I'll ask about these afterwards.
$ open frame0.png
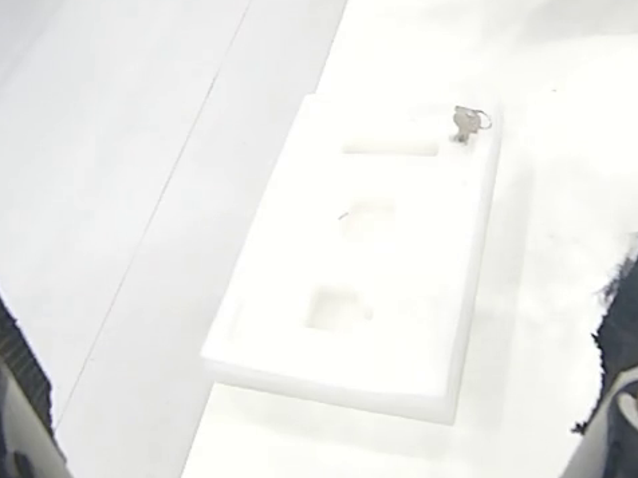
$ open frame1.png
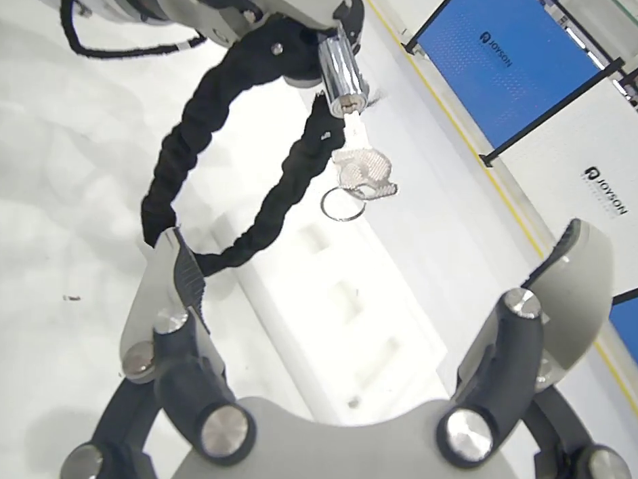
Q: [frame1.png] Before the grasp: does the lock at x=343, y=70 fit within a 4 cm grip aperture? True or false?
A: True
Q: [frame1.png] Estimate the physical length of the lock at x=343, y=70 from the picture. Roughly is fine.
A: The true length of the lock at x=343, y=70, not its pixel size, is 4 cm.
